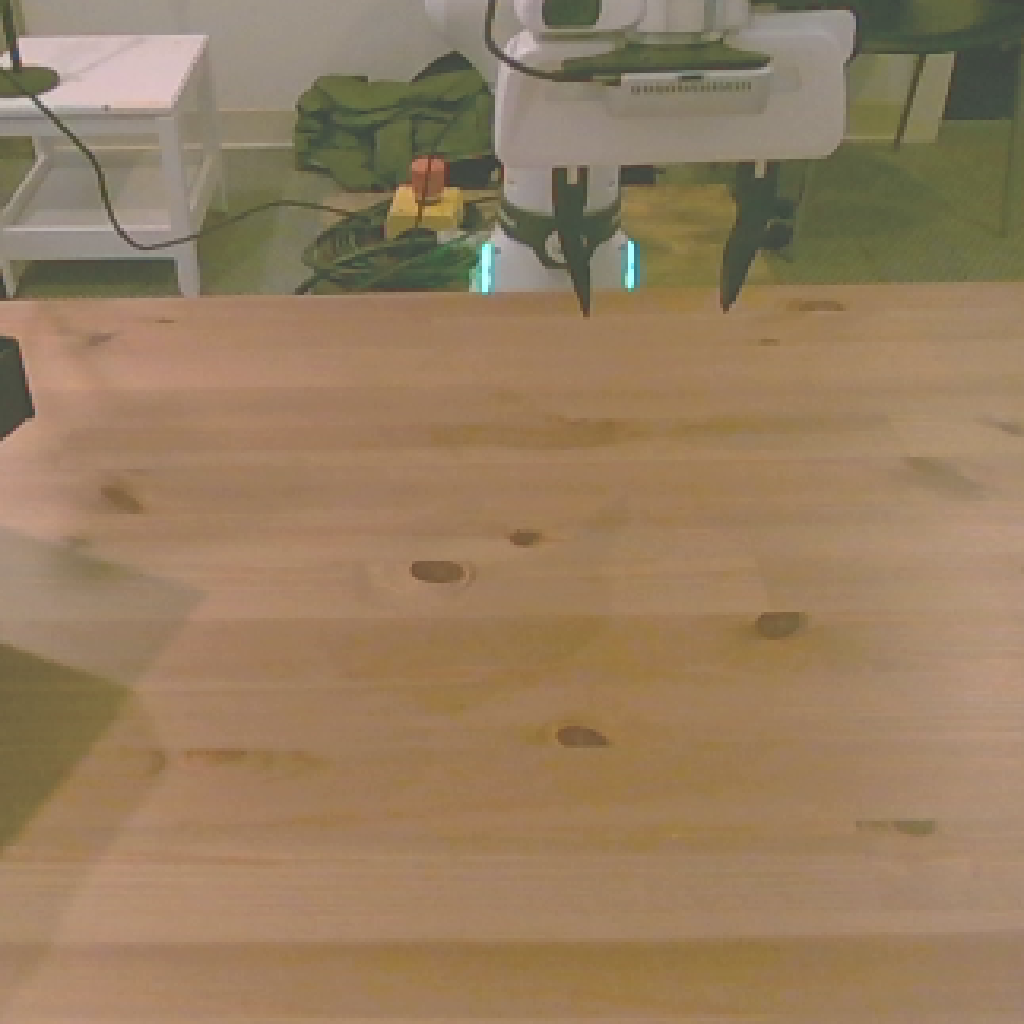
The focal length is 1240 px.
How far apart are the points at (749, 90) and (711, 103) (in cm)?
2.2
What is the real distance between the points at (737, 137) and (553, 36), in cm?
12.4
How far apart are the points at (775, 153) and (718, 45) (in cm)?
7.3
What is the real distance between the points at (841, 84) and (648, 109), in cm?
10.5
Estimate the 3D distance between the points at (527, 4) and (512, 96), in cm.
5.1
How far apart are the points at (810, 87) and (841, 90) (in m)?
0.018
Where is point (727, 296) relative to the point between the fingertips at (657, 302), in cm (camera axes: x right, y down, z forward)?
3.9, -0.3, -1.4
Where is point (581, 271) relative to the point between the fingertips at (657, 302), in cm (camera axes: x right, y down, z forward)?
-5.0, -1.8, -2.0
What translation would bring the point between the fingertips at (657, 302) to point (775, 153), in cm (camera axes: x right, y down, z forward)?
5.2, -8.0, -6.3
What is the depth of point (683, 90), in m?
0.693
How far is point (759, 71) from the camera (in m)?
0.686
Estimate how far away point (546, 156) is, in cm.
71.0
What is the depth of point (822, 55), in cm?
67.8
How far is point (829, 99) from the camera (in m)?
0.689
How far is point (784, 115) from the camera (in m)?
0.694
